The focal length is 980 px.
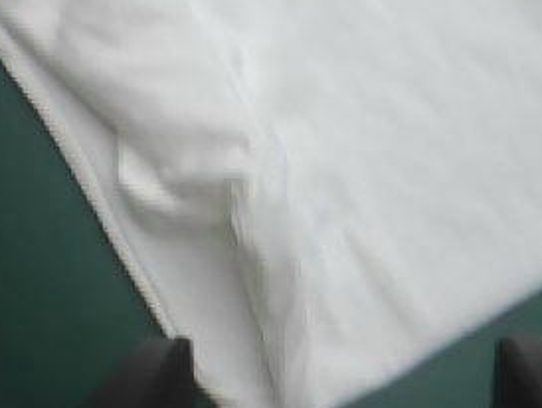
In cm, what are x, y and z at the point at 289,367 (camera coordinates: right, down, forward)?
(0.6, 5.4, 32.6)

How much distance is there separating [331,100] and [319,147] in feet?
0.063

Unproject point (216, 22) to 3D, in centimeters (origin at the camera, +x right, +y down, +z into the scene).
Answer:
(-2.0, -6.6, 35.7)

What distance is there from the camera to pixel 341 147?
13.90 inches

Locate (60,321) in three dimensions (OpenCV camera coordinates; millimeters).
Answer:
(-69, 39, 332)

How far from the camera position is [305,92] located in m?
0.357

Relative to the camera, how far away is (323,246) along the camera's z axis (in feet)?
1.132

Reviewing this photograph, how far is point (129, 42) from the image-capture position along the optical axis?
1.095 ft

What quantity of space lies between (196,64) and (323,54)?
5.5 cm

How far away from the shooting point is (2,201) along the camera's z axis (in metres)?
0.339

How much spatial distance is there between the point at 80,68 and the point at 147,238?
6.2cm

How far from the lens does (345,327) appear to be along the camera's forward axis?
1.118ft

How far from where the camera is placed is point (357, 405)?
1.105ft

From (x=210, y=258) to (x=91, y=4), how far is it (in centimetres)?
9.6

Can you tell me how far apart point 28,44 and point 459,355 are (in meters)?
0.186

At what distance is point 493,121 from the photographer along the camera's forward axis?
1.188 ft

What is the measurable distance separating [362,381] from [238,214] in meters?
0.075

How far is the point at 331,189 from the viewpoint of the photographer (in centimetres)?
34.9
